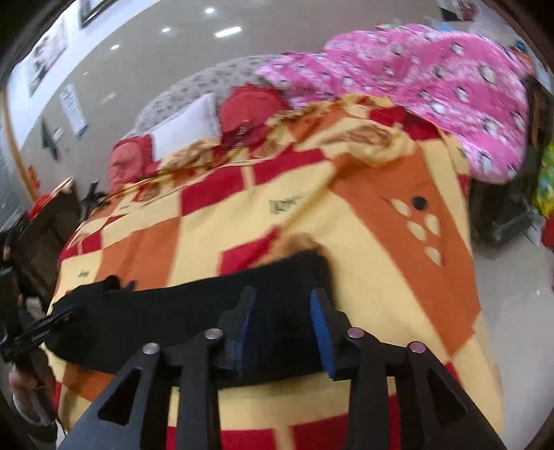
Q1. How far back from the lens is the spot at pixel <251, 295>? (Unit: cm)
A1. It's roughly 11.0 cm from the lens.

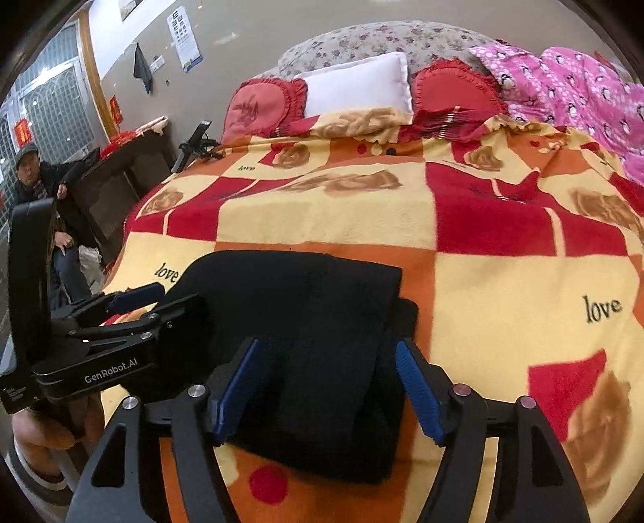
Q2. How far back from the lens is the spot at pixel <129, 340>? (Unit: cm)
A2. It's roughly 9.6 cm from the lens.

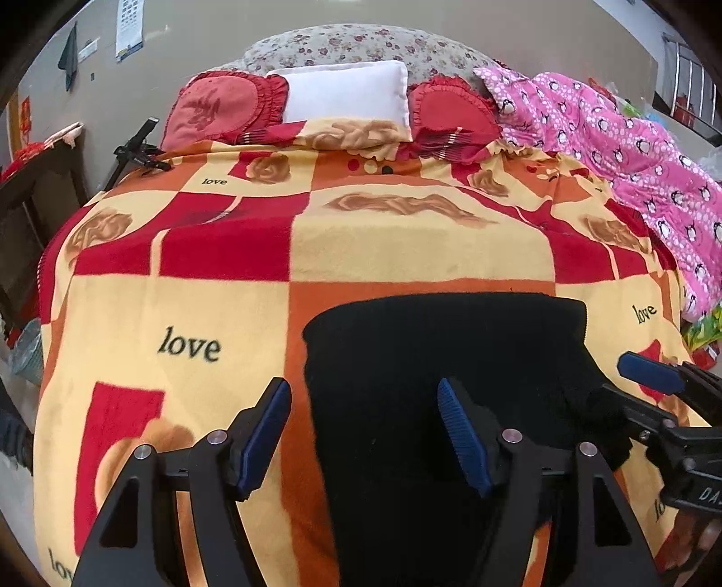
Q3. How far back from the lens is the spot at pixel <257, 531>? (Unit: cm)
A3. It's roughly 9.9 cm from the lens.

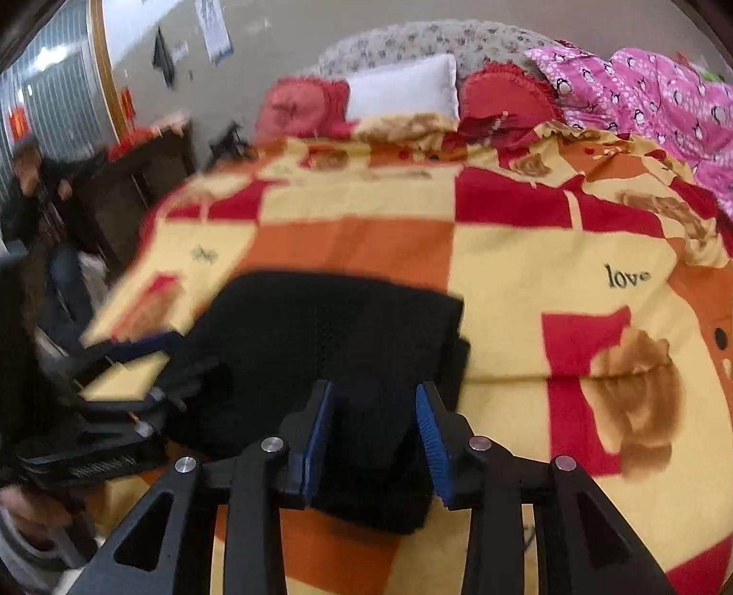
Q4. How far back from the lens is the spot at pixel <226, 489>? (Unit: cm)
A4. It's roughly 5.9 cm from the lens.

